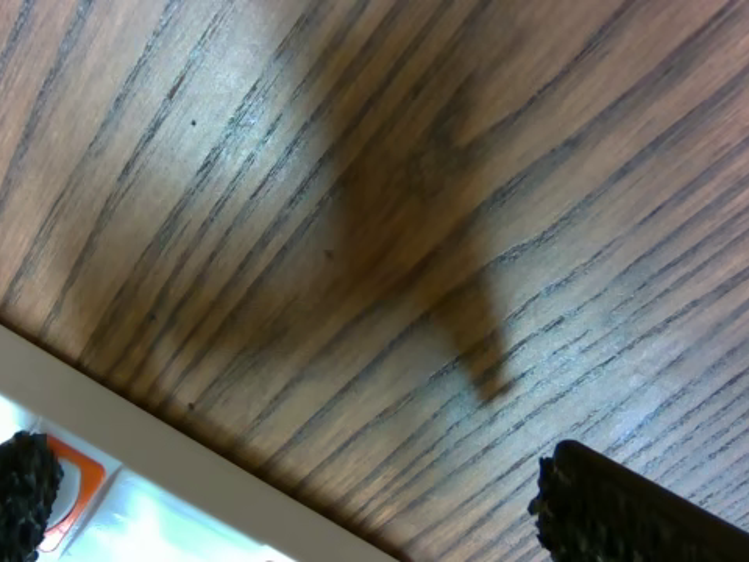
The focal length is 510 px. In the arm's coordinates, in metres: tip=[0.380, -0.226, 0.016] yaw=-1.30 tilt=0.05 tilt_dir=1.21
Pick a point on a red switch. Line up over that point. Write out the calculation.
Red switch: pixel (72, 462)
Spot straight below the gripper: (307, 403)
Error right in the image ≈ -0.046 m
Error up in the image ≈ -0.004 m
Image right, in the arm's axes = (cos(yaw), sin(yaw)) = (cos(-1.30), sin(-1.30)) = (0.267, -0.964)
Image up, in the arm's axes = (-sin(yaw), cos(yaw)) = (0.964, 0.267)
Move = error right × image right + error up × image up = -0.046 × (0.267, -0.964) + (-0.004) × (0.964, 0.267) = (-0.016, 0.043) m
New position = tip + move = (0.380, -0.226) + (-0.016, 0.043) = (0.364, -0.183) m
Distance to move = √((-0.016)² + 0.043²) = 0.046 m
Lined up before the move (within 0.02 m)? 0.046 ≥ 0.02, so no
